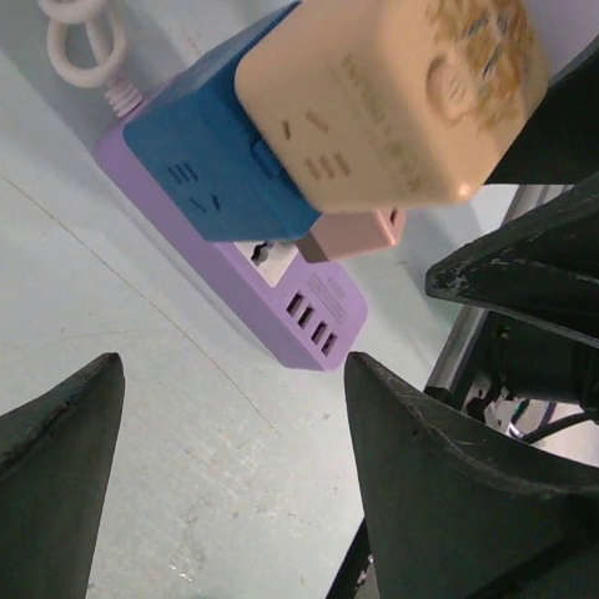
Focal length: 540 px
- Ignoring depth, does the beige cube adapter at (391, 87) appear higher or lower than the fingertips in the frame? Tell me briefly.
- The beige cube adapter at (391, 87) is higher in the frame.
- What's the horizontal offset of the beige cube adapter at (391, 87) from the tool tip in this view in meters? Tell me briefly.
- Roughly 0.037 m right for the beige cube adapter at (391, 87).
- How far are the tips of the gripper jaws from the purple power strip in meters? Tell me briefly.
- The fingertips are 0.125 m from the purple power strip.
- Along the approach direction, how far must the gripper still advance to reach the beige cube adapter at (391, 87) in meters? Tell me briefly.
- Still 0.035 m.
